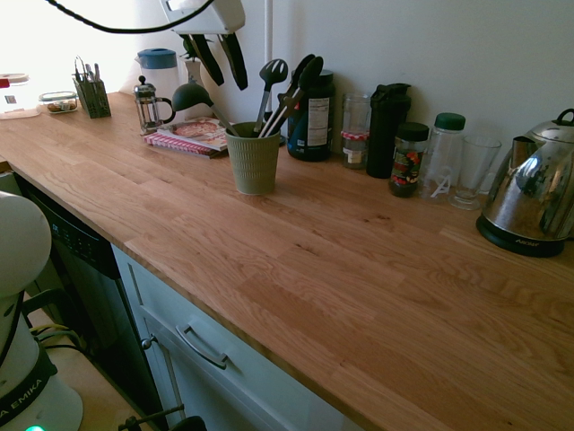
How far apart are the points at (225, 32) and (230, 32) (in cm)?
0.8
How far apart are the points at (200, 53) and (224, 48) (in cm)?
9.8
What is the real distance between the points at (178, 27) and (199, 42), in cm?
4.8
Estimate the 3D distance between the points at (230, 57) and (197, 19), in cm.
7.4
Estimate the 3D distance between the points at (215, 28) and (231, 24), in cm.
3.8
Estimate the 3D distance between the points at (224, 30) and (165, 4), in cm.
17.1
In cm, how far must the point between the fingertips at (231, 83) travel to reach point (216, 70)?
4.3
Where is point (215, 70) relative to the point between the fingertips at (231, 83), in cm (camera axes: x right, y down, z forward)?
-3.2, -2.9, 0.9
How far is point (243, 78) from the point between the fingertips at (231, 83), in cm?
4.8
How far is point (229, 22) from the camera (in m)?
0.50
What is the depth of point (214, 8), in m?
0.49
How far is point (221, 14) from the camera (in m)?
0.49
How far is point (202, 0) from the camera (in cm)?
51.4
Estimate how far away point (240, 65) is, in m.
0.59
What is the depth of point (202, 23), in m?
0.55
